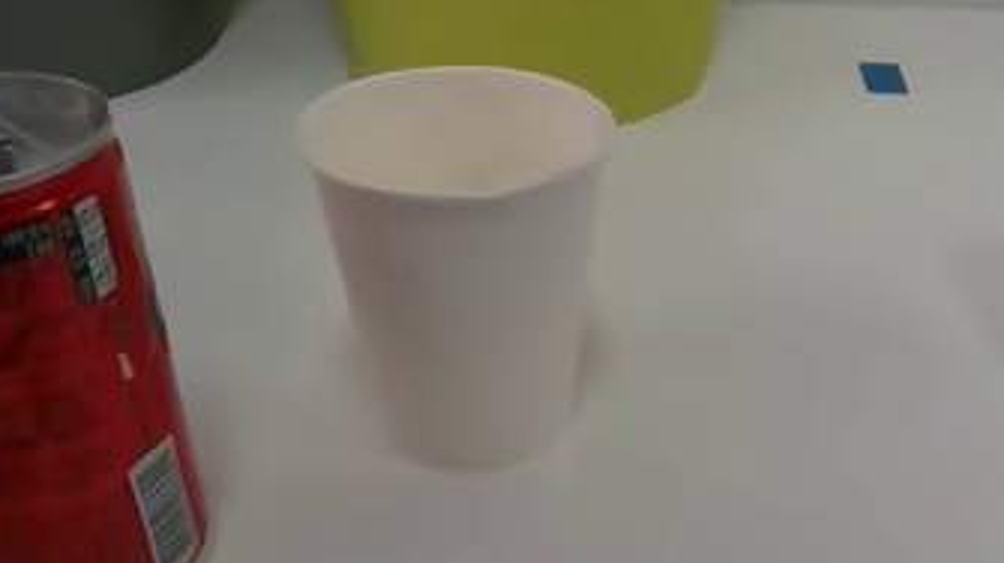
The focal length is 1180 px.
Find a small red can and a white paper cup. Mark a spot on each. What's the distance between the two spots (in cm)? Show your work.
Small red can: pixel (82, 468), depth ~ 22.0 cm
White paper cup: pixel (466, 238), depth ~ 24.8 cm
Offset in the image plane ~ 8.2 cm
Depth offset = 24.8 - 22.0 = 2.8 cm
Total distance = sqrt(offset in the image plane**2 + depth offset**2) = sqrt(8.2**2 + 2.8**2) = 8.7 cm
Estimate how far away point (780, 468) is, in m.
0.302
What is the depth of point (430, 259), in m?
0.251
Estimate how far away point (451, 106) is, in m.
0.296
